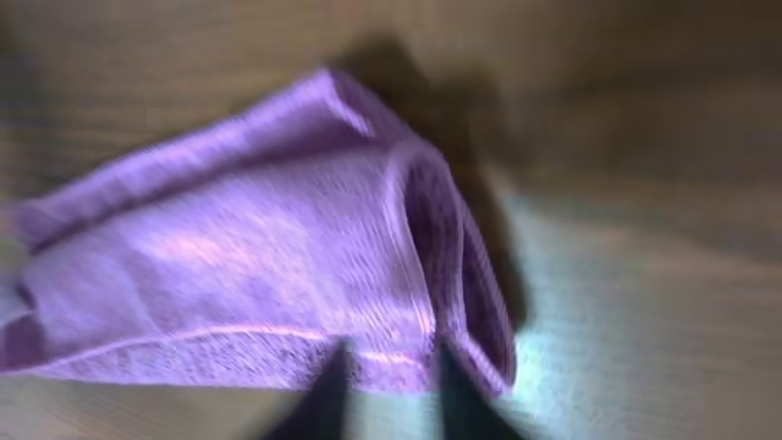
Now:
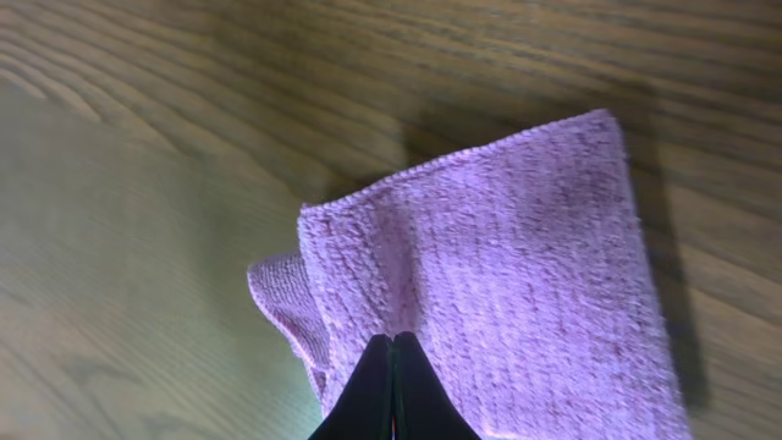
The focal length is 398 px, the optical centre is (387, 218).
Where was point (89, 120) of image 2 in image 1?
out of view
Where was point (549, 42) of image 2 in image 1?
[215, 19]
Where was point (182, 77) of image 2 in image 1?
[17, 168]
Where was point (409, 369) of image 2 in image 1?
on the gripper
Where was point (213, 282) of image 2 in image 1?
hidden
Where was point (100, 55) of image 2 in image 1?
out of view
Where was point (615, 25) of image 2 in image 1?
out of view
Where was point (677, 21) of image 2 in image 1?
out of view
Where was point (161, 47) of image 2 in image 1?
out of view
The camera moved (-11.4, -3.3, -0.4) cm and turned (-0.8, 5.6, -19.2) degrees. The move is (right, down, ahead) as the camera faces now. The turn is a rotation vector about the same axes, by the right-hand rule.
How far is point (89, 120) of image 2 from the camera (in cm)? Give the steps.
In image 1: out of view, so can't triangulate
Depth by eye ≈ 26.8 cm
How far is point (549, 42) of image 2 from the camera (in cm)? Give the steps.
In image 1: (215, 19)
Lens distortion: small
Corrected for the turn = (215, 19) rotated by (0.8, -5.6, 19.2) degrees = (247, -51)
Disparity in x = 247 − 549 = -302 px
Pixels from centre = 247 − 387 = -140 px
Depth = (focal length × move right − pixels from centre × move ahead) / disparity = (398 × (-11.4) − (-140) × (-0.4)) / (-302) = (-4537.2 − 56) / (-302) = -4593.2 / (-302) = 15.2 cm
